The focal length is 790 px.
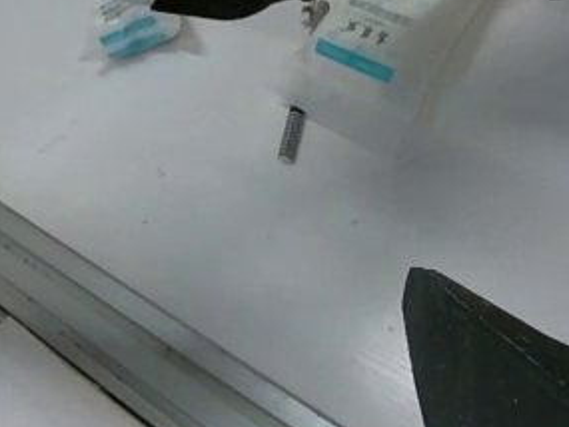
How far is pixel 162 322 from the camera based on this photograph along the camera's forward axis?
528 mm

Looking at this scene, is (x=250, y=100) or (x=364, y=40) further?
(x=250, y=100)

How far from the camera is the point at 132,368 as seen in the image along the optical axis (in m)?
0.526

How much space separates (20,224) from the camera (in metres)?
0.626

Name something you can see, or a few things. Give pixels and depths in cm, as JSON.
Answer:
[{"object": "larger packet", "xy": [380, 42], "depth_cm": 49.6}, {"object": "smaller white-and-blue packet", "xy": [132, 30], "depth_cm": 61.8}, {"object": "short dark stick", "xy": [290, 136], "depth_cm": 53.9}]

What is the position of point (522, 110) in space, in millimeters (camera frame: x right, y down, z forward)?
(140, -61, 477)

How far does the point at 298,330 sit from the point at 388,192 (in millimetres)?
101

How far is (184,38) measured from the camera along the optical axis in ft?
2.059

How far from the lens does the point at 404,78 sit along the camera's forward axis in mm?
493

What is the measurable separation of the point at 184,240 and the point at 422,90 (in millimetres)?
189

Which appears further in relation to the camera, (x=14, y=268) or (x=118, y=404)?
(x=14, y=268)

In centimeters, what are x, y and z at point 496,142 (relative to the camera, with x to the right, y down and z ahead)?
(12.4, -4.2, 47.6)

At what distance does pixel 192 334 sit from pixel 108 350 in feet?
0.225

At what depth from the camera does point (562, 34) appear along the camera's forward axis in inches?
19.19

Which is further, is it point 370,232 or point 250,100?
point 250,100

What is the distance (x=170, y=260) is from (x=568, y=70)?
0.281 meters

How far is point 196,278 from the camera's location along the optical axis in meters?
0.529

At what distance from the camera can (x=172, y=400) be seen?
0.503 metres
